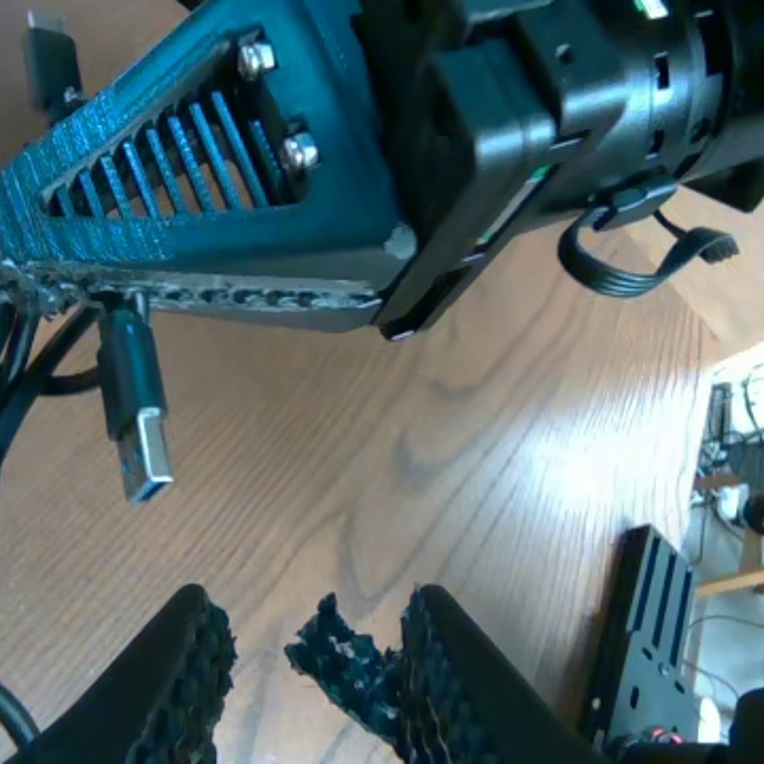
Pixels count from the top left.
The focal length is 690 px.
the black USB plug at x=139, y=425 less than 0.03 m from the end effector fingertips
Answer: No
